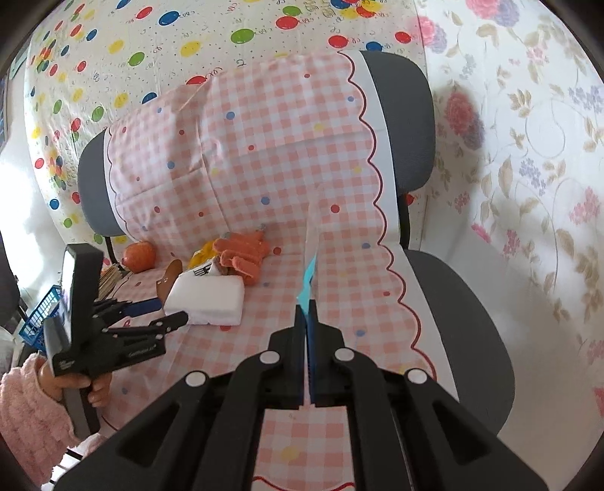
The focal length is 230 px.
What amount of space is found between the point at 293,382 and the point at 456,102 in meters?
0.626

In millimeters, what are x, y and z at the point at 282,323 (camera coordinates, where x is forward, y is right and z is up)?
(273, -23, -83)

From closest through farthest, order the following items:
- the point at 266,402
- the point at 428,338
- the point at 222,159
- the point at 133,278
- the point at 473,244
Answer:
the point at 266,402
the point at 428,338
the point at 222,159
the point at 133,278
the point at 473,244

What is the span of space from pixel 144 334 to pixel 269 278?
206 millimetres

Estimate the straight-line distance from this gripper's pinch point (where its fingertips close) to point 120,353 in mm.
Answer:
158

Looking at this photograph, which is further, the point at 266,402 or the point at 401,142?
the point at 401,142

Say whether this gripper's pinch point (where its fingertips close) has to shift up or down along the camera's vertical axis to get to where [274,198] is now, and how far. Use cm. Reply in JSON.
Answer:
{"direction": "up", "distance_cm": 12.9}

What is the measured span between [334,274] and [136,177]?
42.2 centimetres

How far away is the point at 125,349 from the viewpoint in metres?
0.142

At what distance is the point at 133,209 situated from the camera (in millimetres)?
394

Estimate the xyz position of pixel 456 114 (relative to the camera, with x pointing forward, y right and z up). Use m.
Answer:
(0.391, 0.373, 0.337)

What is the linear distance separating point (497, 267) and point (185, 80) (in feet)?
2.695

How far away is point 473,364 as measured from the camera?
170mm

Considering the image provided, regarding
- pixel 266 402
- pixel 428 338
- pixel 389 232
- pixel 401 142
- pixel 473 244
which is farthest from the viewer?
pixel 473 244

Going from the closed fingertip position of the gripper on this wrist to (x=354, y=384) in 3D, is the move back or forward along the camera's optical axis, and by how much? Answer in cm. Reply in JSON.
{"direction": "back", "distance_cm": 6.6}

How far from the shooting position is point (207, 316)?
26.3 cm

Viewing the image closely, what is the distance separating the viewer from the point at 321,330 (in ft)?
0.308

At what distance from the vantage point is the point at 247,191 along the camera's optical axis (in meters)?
0.373

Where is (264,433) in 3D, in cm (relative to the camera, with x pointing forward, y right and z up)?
(16.1, -3.3, -16.0)

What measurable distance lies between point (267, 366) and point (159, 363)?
0.770 feet

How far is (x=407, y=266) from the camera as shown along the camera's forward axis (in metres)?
0.323

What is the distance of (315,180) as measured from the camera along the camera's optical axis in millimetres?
357

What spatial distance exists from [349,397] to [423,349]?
0.610 feet

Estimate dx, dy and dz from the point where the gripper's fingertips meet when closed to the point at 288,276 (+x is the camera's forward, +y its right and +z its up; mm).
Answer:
(224, -20, 4)

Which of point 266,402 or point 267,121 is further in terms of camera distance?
point 267,121

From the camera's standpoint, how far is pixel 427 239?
0.687 meters
